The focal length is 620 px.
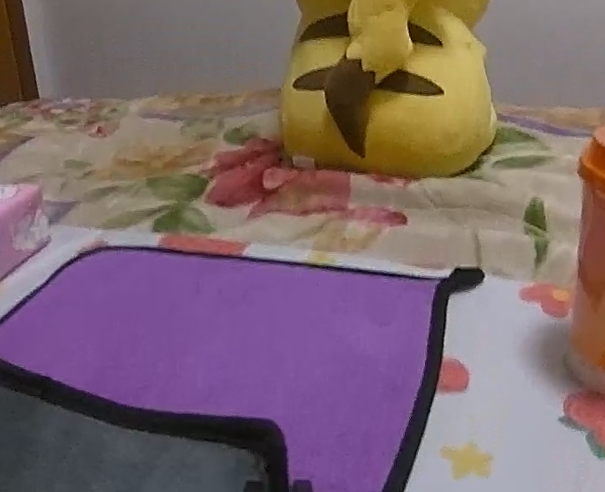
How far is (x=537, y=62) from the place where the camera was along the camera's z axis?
1519 mm

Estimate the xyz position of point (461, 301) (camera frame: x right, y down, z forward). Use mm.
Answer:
(108, 36, 409)

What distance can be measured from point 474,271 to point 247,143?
45.5 cm

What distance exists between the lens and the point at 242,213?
612mm

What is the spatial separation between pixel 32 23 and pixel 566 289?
2014mm

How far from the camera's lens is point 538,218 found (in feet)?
1.856

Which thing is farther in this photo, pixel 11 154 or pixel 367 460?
pixel 11 154

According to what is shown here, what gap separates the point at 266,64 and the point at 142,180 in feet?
3.748

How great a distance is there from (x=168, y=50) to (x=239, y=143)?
3.792 ft

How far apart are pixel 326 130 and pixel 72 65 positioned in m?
1.586

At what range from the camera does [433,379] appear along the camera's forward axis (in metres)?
0.330

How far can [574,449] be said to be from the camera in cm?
28.2

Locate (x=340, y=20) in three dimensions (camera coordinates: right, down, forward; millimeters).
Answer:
(41, -246, 638)

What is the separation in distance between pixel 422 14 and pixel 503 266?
30.9 centimetres

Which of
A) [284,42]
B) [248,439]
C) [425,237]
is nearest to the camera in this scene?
[248,439]

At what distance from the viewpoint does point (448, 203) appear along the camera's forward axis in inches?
23.72

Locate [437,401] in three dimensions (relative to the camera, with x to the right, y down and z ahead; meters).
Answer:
(0.074, 0.082, 0.320)

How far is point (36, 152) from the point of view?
2.711ft

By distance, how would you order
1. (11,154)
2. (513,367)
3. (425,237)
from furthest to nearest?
(11,154), (425,237), (513,367)

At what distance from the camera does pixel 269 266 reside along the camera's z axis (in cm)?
45.5

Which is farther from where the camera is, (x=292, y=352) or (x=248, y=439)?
(x=292, y=352)

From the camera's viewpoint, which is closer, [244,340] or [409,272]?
[244,340]

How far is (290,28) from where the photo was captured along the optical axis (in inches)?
66.20
